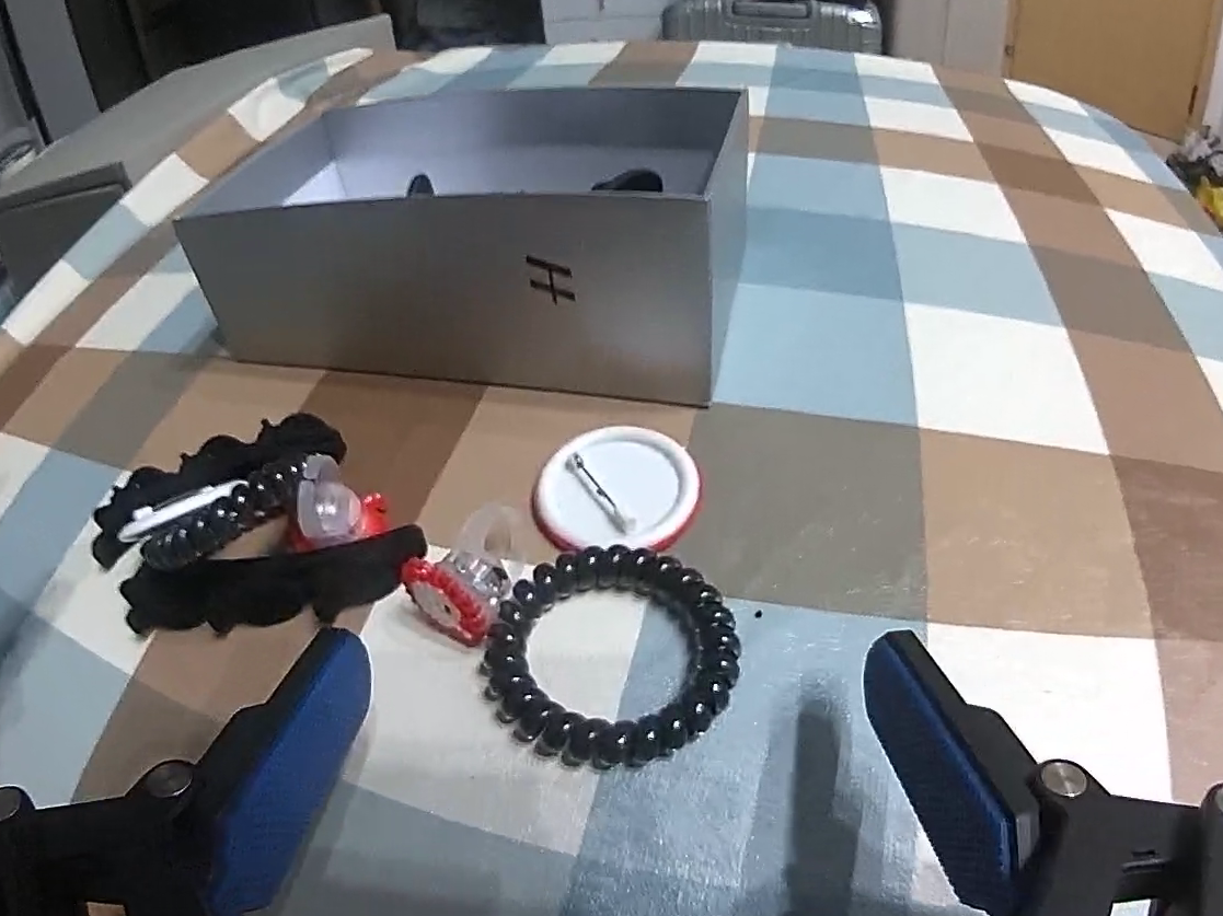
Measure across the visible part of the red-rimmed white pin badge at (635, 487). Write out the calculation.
Physical span ≈ 4.2 cm
Edges: (533, 487), (702, 487)
Apparent span = 702 - 533 = 169 px
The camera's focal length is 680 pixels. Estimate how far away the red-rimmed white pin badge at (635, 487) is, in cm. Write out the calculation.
Distance = focal length * physical span / apparent span = 680 * 4.2 / 169 = 16.9 cm
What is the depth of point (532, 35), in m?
1.67
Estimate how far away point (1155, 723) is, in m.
0.11
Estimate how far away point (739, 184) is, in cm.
20.5
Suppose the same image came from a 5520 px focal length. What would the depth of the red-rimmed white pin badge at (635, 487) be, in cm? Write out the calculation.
Distance = focal length * physical span / apparent span = 5520 * 4.2 / 169 = 137.2 cm
